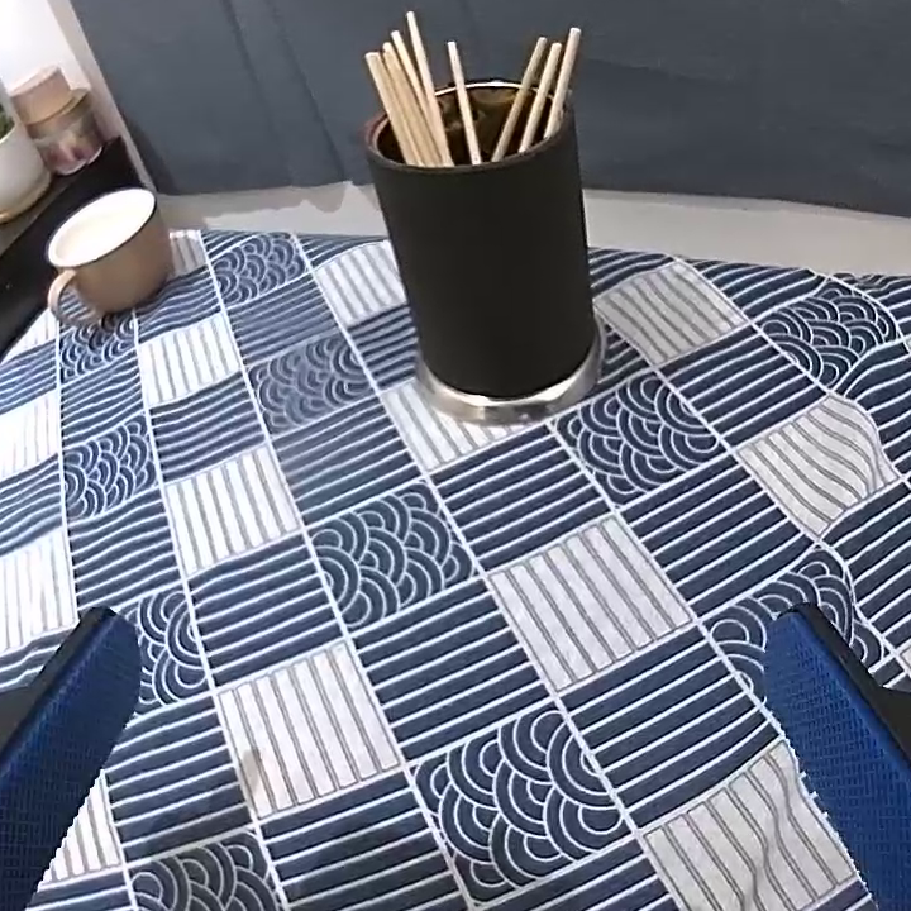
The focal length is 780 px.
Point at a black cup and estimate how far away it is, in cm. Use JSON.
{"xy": [490, 242], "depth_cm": 36.6}
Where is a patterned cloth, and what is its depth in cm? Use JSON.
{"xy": [447, 853], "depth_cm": 28.6}
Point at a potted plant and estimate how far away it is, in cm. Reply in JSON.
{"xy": [4, 173], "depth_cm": 62.1}
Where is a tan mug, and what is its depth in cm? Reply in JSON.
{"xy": [110, 248], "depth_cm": 55.1}
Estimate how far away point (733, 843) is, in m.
0.263
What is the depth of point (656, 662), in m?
0.328
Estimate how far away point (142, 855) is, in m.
0.301
